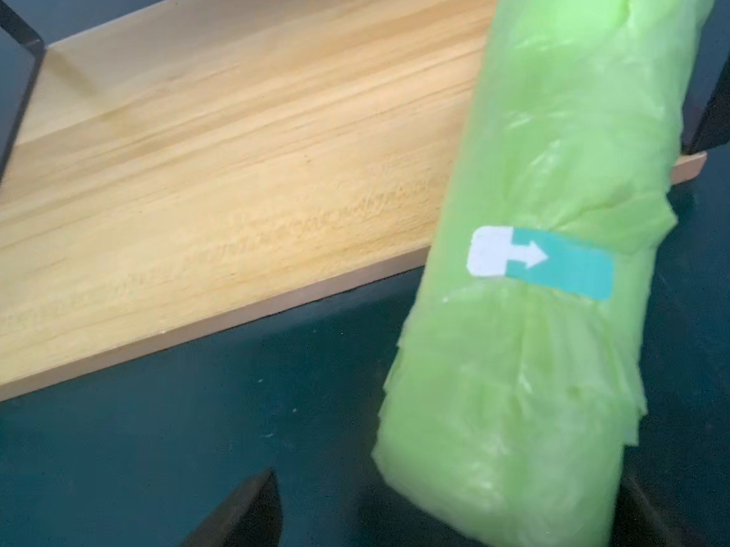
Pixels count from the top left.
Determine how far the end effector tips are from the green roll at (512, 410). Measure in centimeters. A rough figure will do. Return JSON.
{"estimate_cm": 3}

